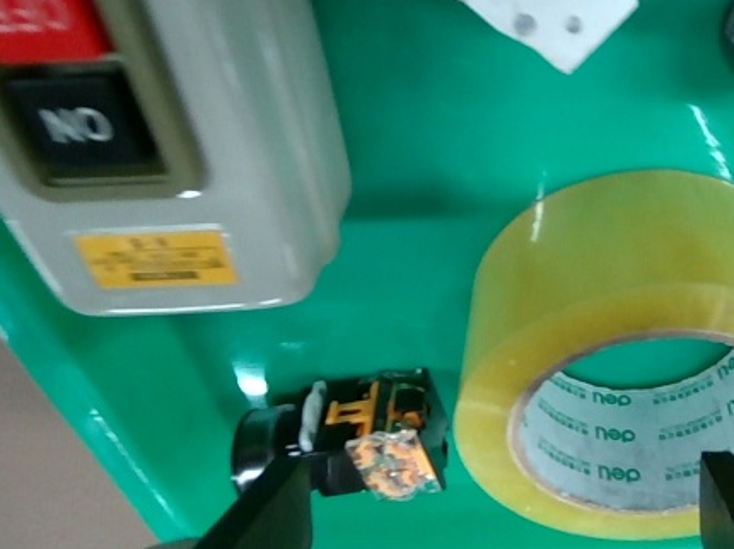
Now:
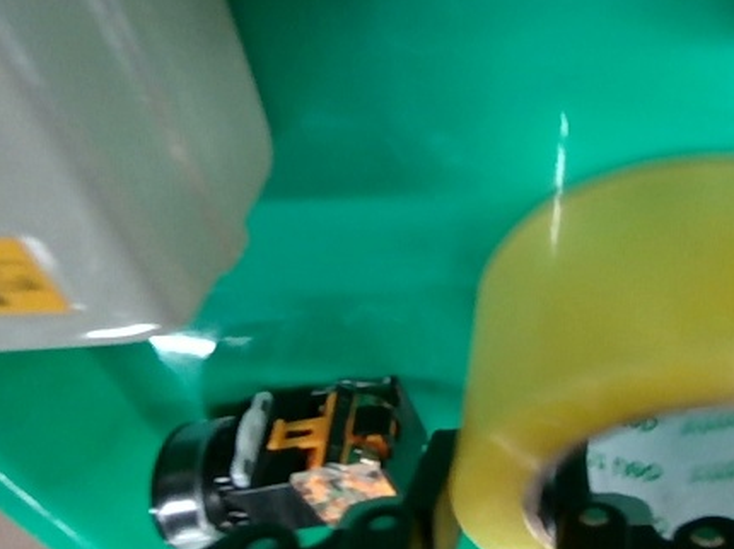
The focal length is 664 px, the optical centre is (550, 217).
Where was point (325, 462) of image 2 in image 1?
[372, 432]
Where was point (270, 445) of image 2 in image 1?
[327, 421]
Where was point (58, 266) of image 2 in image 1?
[237, 250]
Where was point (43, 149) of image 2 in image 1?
[248, 172]
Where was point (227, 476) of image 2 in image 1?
[296, 443]
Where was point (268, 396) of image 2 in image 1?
[323, 384]
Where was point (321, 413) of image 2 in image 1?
[367, 397]
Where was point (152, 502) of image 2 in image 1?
[233, 470]
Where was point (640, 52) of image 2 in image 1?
[615, 113]
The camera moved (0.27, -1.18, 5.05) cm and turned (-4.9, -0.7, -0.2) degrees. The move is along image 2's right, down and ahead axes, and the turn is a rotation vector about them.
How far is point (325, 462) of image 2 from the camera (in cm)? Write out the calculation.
Match in image 1: (372, 432)
Lens distortion: small
With the camera's turn undone = (372, 432) rotated by (4.9, 0.7, 0.2) degrees = (384, 370)
Parallax in y = 370 − 462 = -92 px
Pixels from centre = 370 − 217 = 153 px
Depth = (focal length × move down − pixels from centre × move ahead) ÷ parallax = (664 × (-1.18) − 153 × 5.05) ÷ (-92) = (-783.52 − 772.65) ÷ (-92) = -1556.17 ÷ (-92) = 16.9 cm
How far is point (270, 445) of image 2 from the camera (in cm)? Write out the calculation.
Match in image 1: (327, 421)
Lens distortion: small
With the camera's turn undone = (327, 421) rotated by (4.9, 0.7, 0.2) degrees = (340, 359)
Parallax in y = 359 − 445 = -86 px
Pixels from centre = 359 − 217 = 142 px
Depth = (focal length × move down − pixels from centre × move ahead) ÷ parallax = (664 × (-1.18) − 142 × 5.05) ÷ (-86) = (-783.52 − 717.1) ÷ (-86) = -1500.62 ÷ (-86) = 17.4 cm
